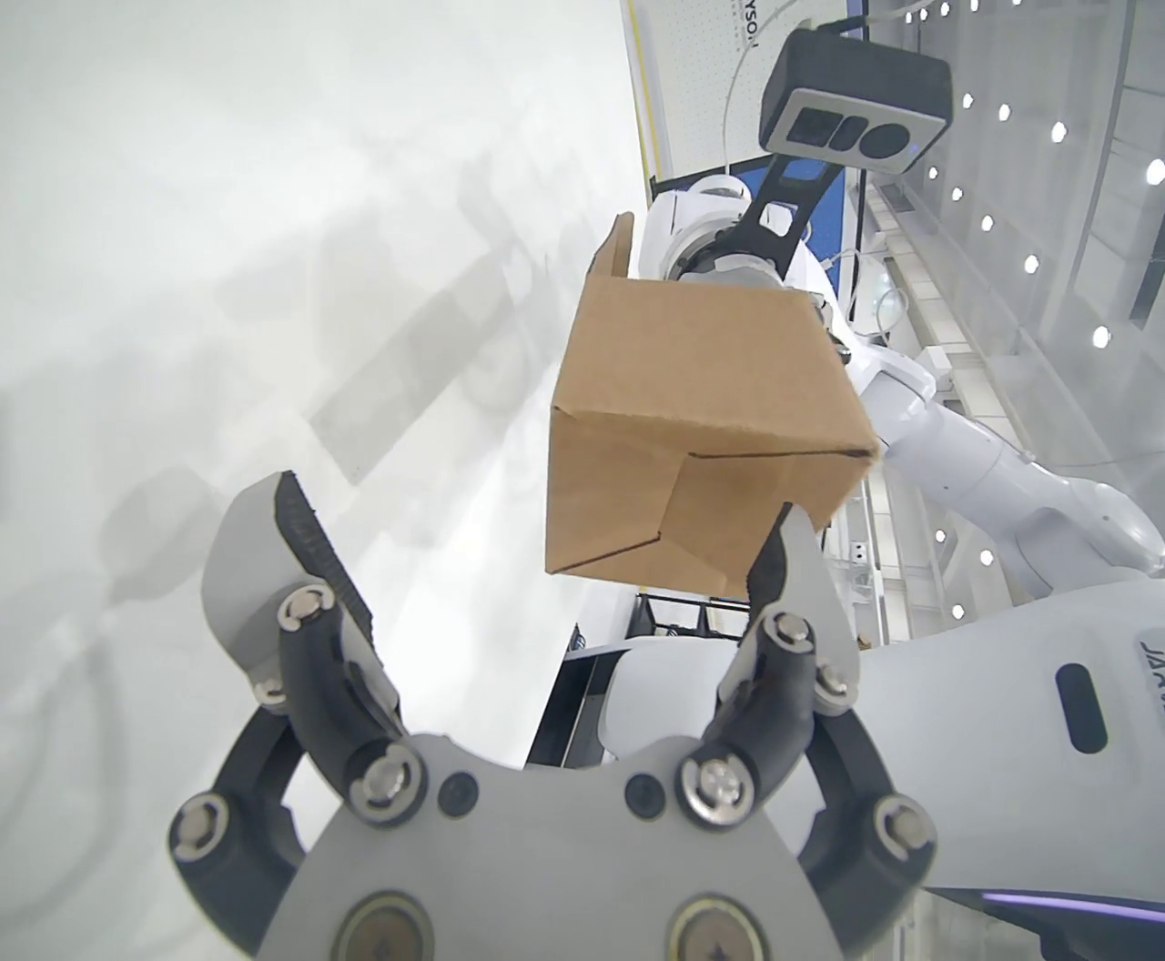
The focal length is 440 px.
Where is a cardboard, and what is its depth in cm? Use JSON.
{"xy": [702, 409], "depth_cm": 10.4}
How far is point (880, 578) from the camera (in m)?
4.64
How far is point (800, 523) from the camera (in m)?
0.11
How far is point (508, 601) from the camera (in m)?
0.32
